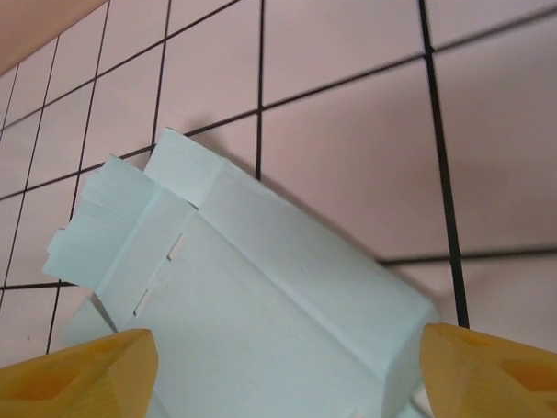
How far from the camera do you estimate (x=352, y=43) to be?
20.2 cm

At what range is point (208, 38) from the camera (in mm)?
274

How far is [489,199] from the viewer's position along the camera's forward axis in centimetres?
14.6

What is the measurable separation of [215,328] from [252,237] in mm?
55

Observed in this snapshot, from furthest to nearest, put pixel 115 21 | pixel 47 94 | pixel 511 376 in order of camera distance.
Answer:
1. pixel 47 94
2. pixel 115 21
3. pixel 511 376

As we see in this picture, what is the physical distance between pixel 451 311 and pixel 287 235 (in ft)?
0.28

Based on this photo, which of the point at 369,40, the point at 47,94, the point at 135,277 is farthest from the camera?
the point at 47,94

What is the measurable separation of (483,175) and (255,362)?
138 millimetres

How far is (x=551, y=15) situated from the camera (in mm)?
152

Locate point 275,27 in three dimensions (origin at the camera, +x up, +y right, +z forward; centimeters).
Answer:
(12.0, -0.2, 23.8)

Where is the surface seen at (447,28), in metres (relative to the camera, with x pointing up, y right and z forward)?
(0.087, 0.082, 0.175)

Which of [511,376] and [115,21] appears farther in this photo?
[115,21]

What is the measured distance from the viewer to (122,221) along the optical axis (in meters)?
0.26

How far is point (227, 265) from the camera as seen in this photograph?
0.21 m

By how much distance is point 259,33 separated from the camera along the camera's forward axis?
0.803 ft

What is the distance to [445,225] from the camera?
0.501ft

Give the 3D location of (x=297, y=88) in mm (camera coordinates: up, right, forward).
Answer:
(71, 11, 215)

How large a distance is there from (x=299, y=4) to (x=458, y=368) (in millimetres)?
229

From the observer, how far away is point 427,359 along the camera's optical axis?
8.8 cm

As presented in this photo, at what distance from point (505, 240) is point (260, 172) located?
128mm

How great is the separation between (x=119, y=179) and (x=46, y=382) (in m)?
0.20

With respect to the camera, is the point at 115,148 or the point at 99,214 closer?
the point at 99,214

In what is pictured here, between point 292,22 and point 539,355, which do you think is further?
point 292,22
